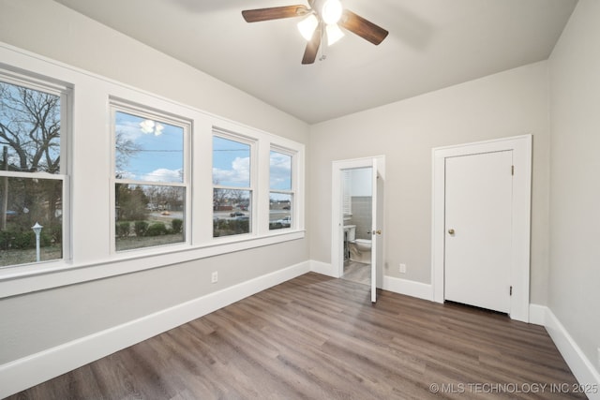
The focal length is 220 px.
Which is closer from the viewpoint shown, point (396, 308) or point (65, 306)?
point (65, 306)

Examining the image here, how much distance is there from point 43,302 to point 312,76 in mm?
3085

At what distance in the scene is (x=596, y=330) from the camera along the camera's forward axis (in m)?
1.37

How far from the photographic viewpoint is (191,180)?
2396 mm

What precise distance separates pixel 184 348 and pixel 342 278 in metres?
2.43

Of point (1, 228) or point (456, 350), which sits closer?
point (1, 228)

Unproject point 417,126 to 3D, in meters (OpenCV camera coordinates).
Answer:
(1.60, -0.99, 2.96)

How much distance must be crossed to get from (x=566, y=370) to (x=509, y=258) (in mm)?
1026

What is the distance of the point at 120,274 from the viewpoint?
1.88 m

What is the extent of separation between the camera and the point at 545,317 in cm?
221

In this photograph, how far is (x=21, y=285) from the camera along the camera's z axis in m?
1.47

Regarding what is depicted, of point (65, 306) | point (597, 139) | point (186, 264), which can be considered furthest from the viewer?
point (186, 264)

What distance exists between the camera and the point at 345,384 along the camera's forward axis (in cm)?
153

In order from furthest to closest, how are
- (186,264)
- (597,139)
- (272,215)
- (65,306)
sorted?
1. (272,215)
2. (186,264)
3. (65,306)
4. (597,139)

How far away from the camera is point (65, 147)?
1.73m

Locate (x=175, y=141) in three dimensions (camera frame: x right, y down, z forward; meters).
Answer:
(-1.35, -0.63, 2.36)

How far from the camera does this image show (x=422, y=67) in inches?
92.1

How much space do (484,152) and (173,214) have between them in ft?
11.7

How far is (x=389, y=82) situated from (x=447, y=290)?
8.76ft

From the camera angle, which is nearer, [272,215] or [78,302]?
[78,302]

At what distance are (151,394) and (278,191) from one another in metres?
2.65

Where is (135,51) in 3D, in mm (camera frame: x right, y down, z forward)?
(-1493, -1345, 1980)

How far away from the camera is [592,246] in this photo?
4.66ft
